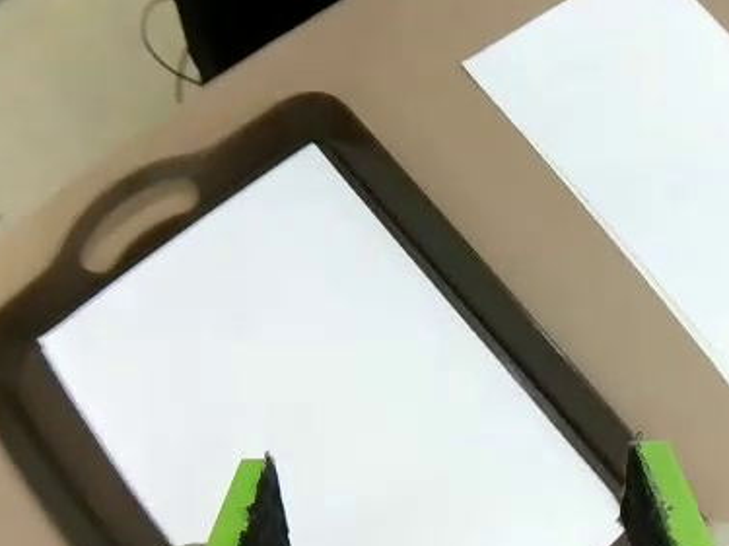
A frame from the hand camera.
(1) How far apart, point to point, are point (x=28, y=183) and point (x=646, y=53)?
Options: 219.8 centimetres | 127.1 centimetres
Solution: 127.1 centimetres
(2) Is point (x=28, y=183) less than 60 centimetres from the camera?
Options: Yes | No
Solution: No
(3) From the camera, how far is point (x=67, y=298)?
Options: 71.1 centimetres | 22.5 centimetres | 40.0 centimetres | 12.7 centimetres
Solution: 40.0 centimetres
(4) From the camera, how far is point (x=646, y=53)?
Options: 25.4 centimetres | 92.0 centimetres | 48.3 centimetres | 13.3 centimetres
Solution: 48.3 centimetres
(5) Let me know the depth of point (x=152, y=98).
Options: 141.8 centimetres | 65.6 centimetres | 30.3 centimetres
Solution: 141.8 centimetres
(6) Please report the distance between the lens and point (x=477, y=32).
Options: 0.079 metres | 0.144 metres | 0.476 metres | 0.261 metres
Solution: 0.476 metres
